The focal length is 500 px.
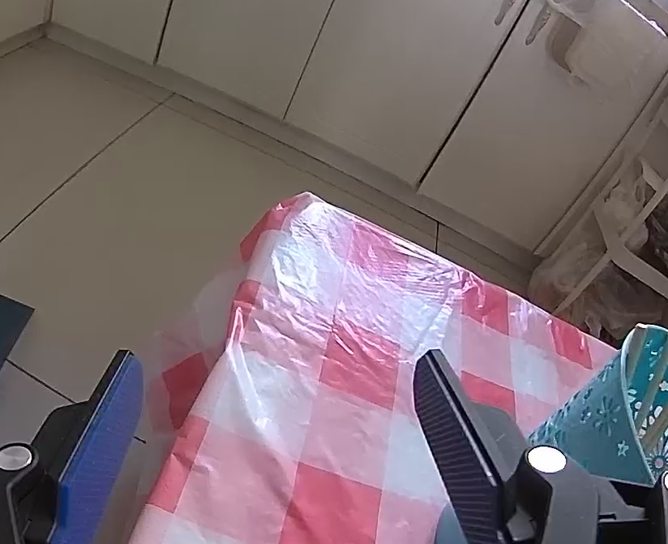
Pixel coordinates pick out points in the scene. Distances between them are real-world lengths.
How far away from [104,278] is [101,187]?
22.7cm

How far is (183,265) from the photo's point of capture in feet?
2.887

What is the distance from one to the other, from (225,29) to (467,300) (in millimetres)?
937

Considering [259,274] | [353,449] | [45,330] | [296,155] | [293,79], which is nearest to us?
[353,449]

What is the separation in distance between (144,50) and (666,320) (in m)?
1.514

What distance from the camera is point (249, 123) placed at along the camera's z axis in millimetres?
1219

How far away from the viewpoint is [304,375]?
30.5 centimetres

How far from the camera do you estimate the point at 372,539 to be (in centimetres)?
25.2

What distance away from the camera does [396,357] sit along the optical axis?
349mm

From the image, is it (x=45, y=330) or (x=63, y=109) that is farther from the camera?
(x=63, y=109)

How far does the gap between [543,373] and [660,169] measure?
2.461ft

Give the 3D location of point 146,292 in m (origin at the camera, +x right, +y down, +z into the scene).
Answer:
(-0.316, 0.038, 0.806)

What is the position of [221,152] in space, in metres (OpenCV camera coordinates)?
(-0.262, -0.280, 1.128)

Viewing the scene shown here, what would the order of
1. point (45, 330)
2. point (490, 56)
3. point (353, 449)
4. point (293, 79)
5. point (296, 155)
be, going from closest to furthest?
point (353, 449) → point (45, 330) → point (490, 56) → point (293, 79) → point (296, 155)

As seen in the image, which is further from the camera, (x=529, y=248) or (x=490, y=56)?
(x=529, y=248)

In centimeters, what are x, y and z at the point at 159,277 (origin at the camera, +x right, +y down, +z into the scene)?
(-30.5, 1.2, 83.9)

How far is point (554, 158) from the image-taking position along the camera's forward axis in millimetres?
1083

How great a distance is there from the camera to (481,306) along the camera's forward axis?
430mm

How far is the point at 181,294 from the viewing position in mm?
837

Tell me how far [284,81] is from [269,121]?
0.120m

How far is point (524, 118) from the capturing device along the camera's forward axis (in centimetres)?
103.8

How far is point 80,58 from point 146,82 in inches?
8.27

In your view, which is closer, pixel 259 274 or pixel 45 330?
pixel 259 274
